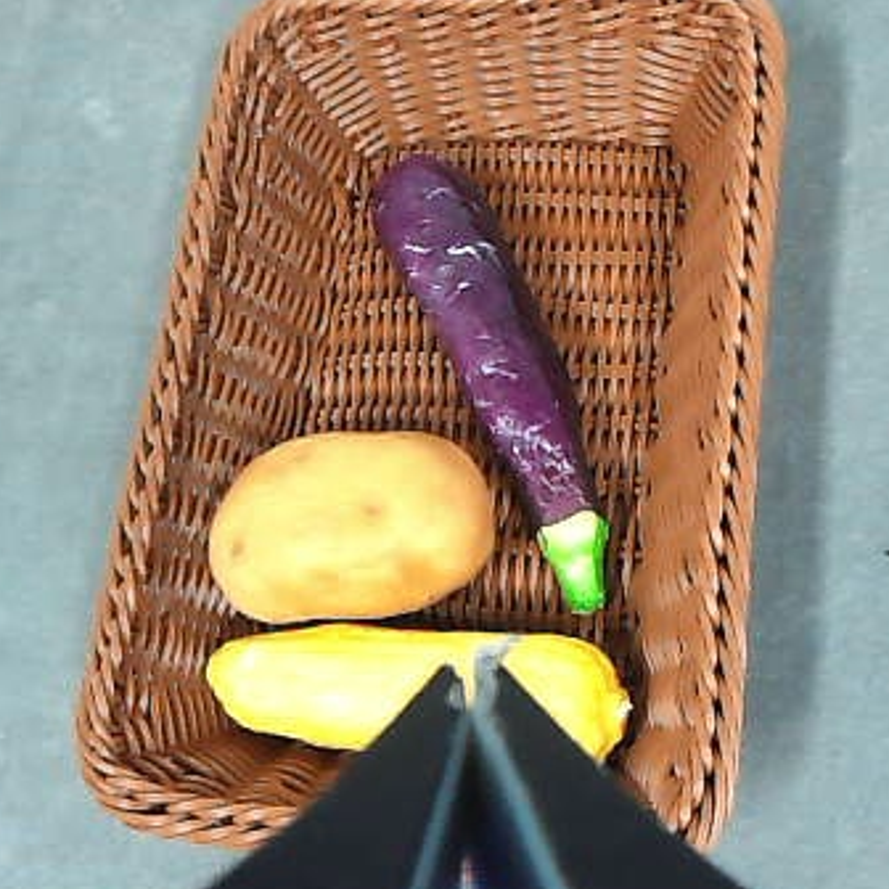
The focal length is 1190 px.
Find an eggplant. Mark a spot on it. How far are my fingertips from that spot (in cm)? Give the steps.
Where the fingertips would meet: pixel (485, 689), depth ~ 13.4 cm
Eggplant: pixel (488, 358), depth ~ 38.4 cm
Forward = object depth - fingertip depth = 38.4 - 13.4 = 25.0 cm
Right of the fingertips ~ 0.1 cm
Down from the fingertips ~ -5.9 cm
Total distance = sqrt(forward**2 + right**2 + down**2) = sqrt(25.0**2 + 0.1**2 + (-5.9)**2) = 25.7 cm
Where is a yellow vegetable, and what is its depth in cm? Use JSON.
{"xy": [361, 686], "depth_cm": 35.8}
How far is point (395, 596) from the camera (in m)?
0.362
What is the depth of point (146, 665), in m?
0.373
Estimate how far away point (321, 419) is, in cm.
44.0
